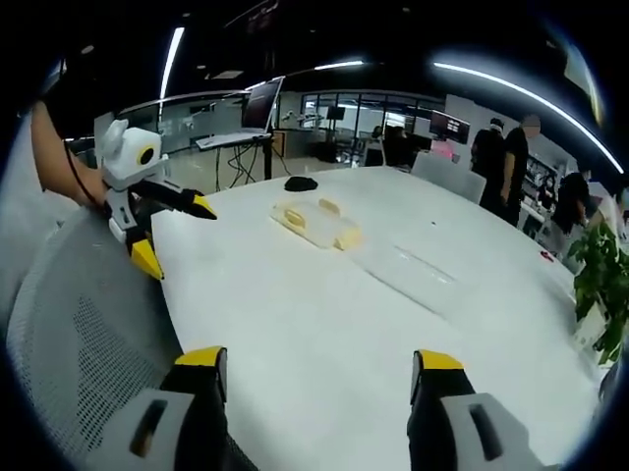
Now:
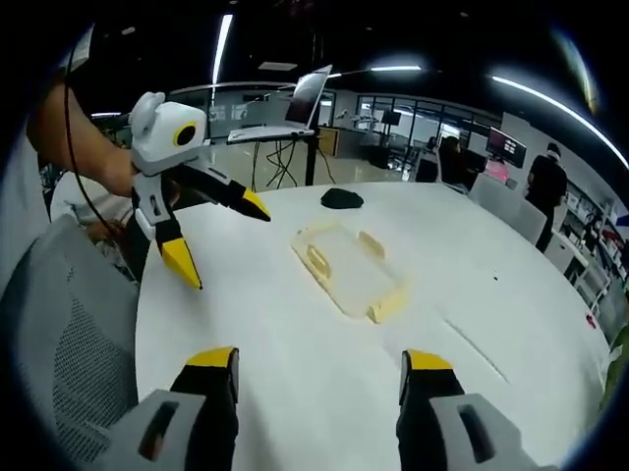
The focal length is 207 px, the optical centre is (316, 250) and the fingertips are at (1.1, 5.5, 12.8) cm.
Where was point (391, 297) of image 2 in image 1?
[350, 232]
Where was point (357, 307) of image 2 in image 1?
[326, 242]
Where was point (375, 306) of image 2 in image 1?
[340, 239]
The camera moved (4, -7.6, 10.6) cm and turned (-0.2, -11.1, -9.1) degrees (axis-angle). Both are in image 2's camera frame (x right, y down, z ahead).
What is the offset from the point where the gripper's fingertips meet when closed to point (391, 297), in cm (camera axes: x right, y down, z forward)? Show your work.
Match in image 1: (350, 232)
Lens distortion: too large to triangulate
Estimated depth ≈ 25.5 cm
Right of the camera ≈ 9.8 cm
Down from the camera ≈ 6.1 cm
Offset = (right, down, depth) − fingertips = (9.8, 6.1, 25.5) − (1.1, 5.5, 12.8) = (8.7, 0.6, 12.7) cm
Between the fingers? no
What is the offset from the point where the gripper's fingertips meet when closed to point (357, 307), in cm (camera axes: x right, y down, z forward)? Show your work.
Match in image 1: (326, 242)
Lens distortion: small
Without the rotation = (326, 242) rotated by (0.2, 11.1, 9.1) degrees = (368, 246)
Parallax in y = 246 − 307 = -61 px
Pixels from centre = 246 − 250 = -4 px
Depth = (focal length × move down − pixels from centre × move ahead) ÷ parallax = (207 × (-7.6) − (-4) × 10.6) ÷ (-61) = (-1573.2 − (-42.4)) ÷ (-61) = -1530.8 ÷ (-61) = 25.1 cm
Right of the camera ≈ 5.2 cm
Down from the camera ≈ 7.2 cm
Offset = (right, down, depth) − fingertips = (5.2, 7.2, 25.1) − (1.1, 5.5, 12.8) = (4.1, 1.7, 12.3) cm
Between the fingers? no
